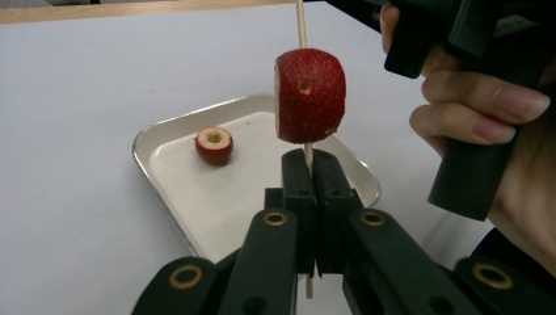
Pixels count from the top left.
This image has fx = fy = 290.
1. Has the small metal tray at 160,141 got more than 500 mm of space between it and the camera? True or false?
False
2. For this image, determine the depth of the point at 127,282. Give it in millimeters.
159 mm
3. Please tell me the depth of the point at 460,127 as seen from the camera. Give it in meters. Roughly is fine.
0.12 m
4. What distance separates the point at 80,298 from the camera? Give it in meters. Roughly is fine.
0.15 m
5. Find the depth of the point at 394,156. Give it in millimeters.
281 mm
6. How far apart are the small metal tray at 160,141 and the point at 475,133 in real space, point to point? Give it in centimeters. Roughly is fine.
21 cm
